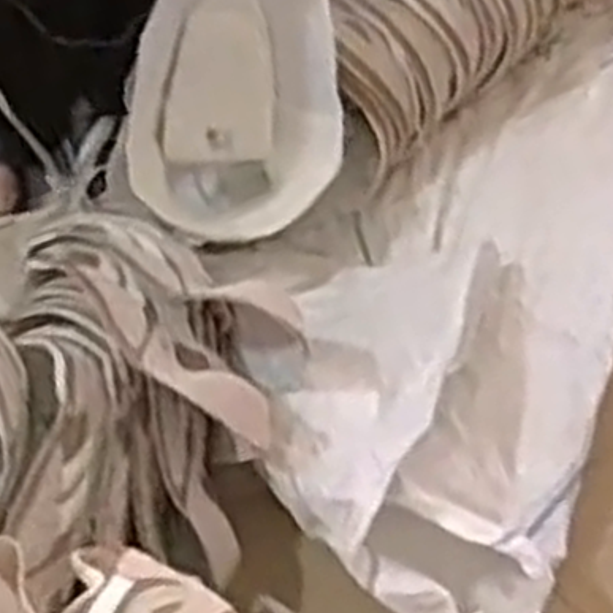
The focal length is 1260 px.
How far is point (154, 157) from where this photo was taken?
1.025 meters

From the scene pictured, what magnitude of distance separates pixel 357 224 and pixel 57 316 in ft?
1.023

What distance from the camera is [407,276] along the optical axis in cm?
103.9

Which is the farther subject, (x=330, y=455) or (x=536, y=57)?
(x=536, y=57)

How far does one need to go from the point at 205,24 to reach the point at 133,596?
0.543 m

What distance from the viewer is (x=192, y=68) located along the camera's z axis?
104.1 cm

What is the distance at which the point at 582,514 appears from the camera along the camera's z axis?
3.179 feet

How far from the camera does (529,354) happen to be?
3.306 ft

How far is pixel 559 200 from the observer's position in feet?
3.438

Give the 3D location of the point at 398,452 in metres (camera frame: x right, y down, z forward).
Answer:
(0.066, 0.103, 0.900)

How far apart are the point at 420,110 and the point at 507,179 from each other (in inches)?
3.92

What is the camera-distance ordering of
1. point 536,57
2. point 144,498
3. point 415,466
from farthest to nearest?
1. point 536,57
2. point 415,466
3. point 144,498

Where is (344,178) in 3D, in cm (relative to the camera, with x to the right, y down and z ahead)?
(3.4, -11.4, 111.3)

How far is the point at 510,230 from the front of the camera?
41.49 inches

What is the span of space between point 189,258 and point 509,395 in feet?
0.902

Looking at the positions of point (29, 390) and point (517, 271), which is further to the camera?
point (517, 271)

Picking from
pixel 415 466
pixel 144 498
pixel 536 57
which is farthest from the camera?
pixel 536 57

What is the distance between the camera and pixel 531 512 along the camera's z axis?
938 mm

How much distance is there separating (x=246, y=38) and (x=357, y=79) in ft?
0.317

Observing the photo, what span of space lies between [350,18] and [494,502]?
40.2 centimetres

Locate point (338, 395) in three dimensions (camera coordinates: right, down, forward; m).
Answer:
(0.025, 0.067, 0.969)

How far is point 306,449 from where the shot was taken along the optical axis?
926 millimetres
